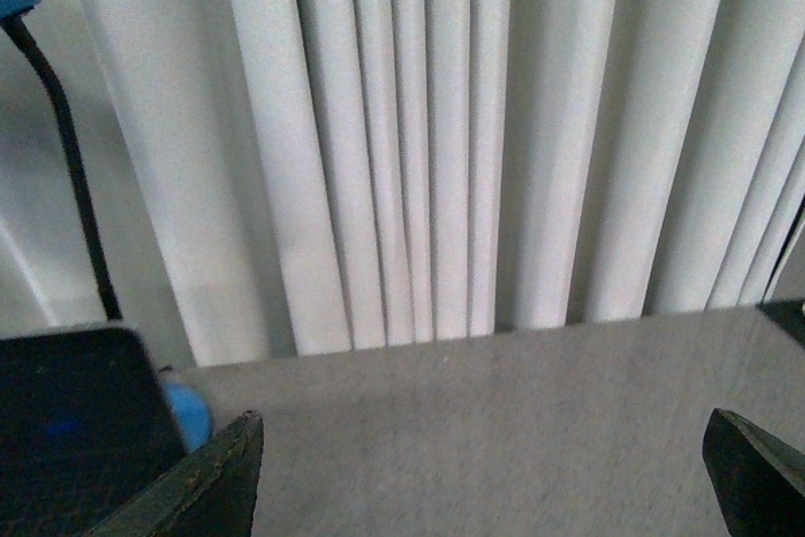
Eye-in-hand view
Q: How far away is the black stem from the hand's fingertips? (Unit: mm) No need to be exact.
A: 394 mm
